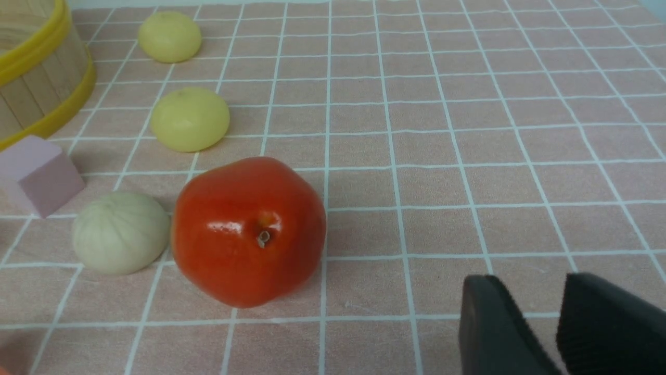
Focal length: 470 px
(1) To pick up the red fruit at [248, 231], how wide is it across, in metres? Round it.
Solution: Close to 0.08 m.
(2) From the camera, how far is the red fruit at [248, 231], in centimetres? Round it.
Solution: It's 21 cm away.
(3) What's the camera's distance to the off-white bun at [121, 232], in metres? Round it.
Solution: Close to 0.27 m.
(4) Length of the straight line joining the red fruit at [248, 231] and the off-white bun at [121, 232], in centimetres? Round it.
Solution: Estimated: 10 cm.
